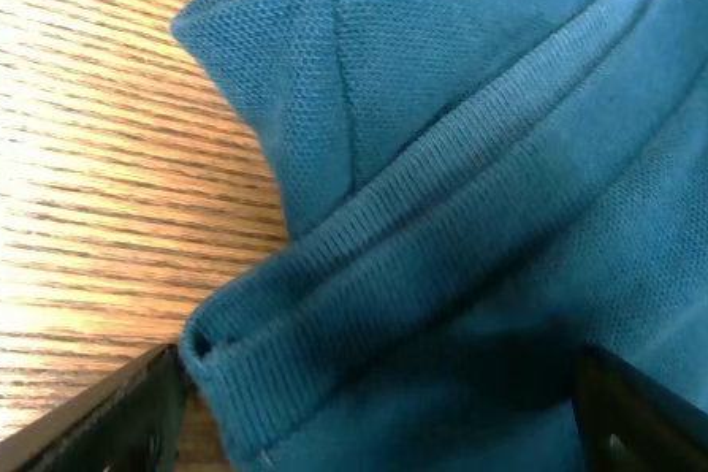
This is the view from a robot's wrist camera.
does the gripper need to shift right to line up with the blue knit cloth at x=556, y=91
Yes.

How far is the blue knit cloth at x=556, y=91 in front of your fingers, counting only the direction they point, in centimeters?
3.1

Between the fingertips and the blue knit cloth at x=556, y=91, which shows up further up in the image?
The blue knit cloth at x=556, y=91.

